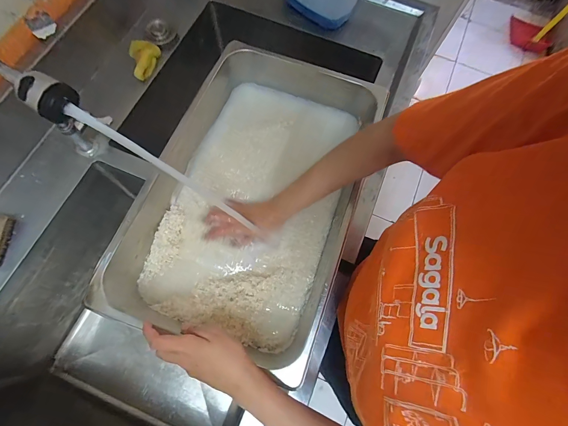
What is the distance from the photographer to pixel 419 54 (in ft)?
2.454

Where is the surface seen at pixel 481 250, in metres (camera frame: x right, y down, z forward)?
(0.148, 0.028, 0.220)

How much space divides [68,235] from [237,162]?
46.4 centimetres

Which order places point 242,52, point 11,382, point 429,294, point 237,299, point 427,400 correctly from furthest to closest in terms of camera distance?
point 11,382 → point 242,52 → point 237,299 → point 429,294 → point 427,400

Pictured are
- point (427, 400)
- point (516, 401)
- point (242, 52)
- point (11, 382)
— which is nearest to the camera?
point (516, 401)

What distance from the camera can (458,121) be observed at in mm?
289

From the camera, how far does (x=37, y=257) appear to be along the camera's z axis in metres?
0.602

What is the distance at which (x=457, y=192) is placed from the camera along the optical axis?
0.238 m

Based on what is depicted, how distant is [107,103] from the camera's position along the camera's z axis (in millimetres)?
830

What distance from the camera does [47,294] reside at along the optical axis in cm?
66.3

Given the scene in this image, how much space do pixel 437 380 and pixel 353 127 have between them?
49.3cm

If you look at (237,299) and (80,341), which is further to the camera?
(80,341)

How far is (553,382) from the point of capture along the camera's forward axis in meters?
0.173

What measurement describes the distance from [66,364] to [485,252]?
957 millimetres

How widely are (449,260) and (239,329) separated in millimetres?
344

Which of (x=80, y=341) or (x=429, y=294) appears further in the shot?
(x=80, y=341)

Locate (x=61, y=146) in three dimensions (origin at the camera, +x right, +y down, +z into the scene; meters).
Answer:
(-0.472, -0.140, 0.624)

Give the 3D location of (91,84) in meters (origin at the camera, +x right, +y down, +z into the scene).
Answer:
(-0.515, -0.345, 0.786)

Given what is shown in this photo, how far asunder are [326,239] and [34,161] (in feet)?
2.004

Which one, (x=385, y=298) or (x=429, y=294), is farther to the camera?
(x=385, y=298)

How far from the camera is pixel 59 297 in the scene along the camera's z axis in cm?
70.0

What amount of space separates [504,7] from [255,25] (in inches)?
77.85

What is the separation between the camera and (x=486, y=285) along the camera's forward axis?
8.41 inches
